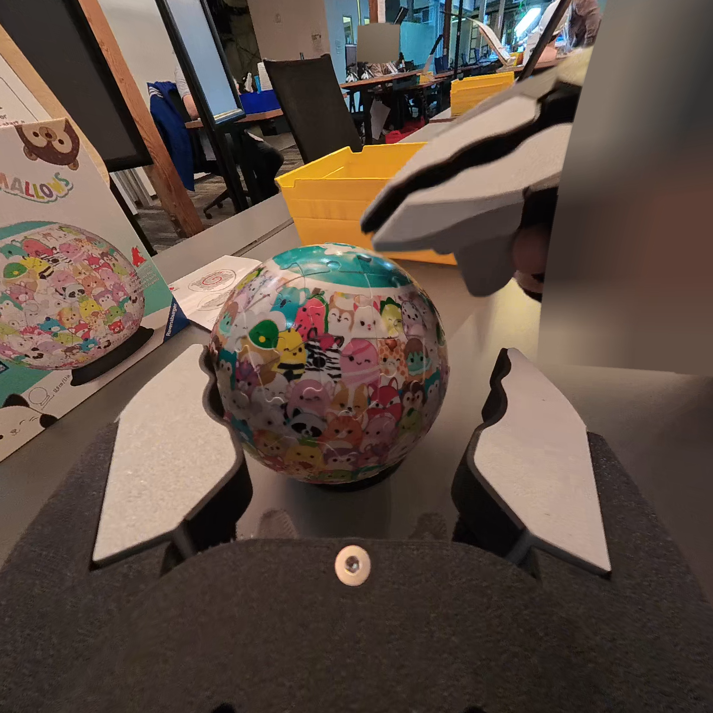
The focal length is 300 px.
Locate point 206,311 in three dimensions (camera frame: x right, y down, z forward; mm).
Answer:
(-179, -54, 356)

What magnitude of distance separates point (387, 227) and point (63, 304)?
283 millimetres

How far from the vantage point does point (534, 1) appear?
466.7cm

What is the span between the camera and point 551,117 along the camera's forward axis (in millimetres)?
130

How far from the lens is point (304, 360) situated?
0.365ft

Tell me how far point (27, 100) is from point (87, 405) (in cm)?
29.3

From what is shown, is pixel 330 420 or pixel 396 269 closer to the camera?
pixel 330 420

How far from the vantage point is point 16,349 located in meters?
0.227

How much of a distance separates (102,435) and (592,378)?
0.942 ft

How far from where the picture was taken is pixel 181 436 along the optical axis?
0.076 metres

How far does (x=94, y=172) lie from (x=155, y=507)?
31.0 centimetres

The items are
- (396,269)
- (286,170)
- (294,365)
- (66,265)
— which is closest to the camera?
(294,365)

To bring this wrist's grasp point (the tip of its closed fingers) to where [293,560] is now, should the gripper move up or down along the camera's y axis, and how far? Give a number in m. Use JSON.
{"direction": "down", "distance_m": 0.042}

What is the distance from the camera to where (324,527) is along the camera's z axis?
0.562 ft

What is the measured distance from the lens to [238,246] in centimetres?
52.1

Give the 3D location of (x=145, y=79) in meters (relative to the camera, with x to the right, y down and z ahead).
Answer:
(-2.628, -3.441, 3.718)

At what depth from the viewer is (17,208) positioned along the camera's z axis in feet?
0.693

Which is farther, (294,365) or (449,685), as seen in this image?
(294,365)

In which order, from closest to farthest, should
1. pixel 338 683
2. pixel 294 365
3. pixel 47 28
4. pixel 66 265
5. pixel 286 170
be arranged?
1. pixel 338 683
2. pixel 294 365
3. pixel 66 265
4. pixel 47 28
5. pixel 286 170

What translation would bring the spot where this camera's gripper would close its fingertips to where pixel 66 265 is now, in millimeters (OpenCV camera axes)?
(-233, -65, 98)

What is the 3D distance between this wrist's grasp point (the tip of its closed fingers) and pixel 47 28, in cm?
97.4

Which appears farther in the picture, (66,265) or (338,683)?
(66,265)

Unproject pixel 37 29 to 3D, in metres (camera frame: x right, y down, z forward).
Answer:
(-0.614, -0.630, 0.576)

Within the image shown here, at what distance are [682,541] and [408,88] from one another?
496.1 centimetres

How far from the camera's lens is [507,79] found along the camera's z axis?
142.9 cm

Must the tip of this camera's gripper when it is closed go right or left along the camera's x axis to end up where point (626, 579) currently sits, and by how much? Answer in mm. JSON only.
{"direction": "right", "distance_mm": 48}
